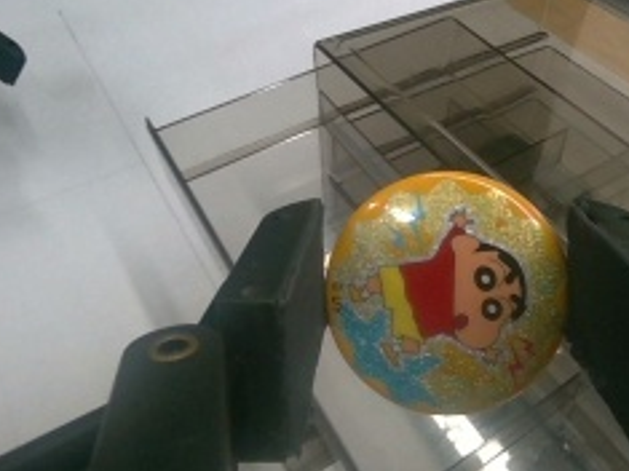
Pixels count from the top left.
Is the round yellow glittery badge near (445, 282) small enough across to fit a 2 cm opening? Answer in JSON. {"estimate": false}
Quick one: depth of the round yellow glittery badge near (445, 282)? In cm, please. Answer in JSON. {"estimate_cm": 8.5}
